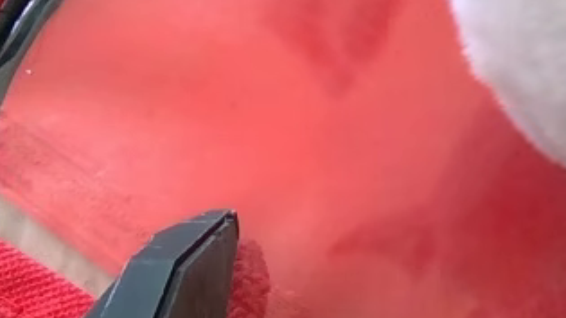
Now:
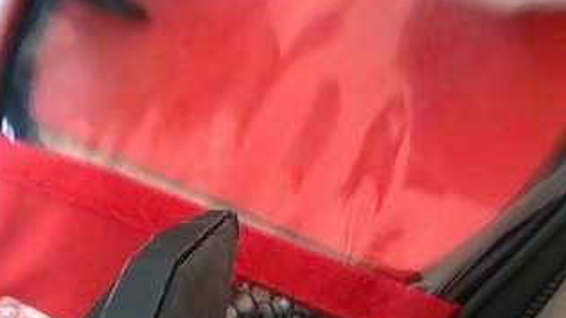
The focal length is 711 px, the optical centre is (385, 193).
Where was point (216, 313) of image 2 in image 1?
on the gripper
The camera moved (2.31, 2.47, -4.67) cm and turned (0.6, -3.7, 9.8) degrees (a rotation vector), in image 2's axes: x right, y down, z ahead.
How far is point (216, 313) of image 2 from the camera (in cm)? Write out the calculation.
In image 1: it moves with the camera, so can't triangulate
Estimated depth ≈ 10.4 cm
